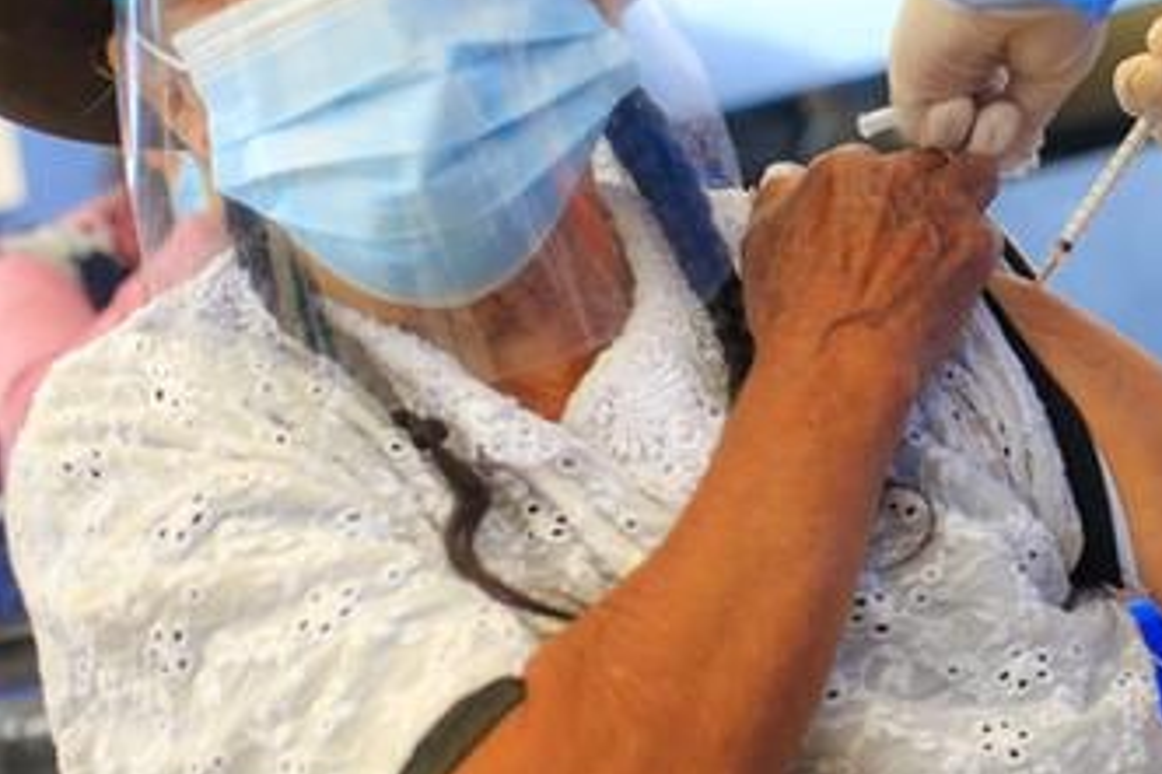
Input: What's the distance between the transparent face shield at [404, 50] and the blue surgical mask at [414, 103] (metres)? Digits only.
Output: 0.02
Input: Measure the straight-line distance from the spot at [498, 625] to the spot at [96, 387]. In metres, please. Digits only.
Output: 0.17
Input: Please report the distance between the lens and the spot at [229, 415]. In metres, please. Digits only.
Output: 1.22
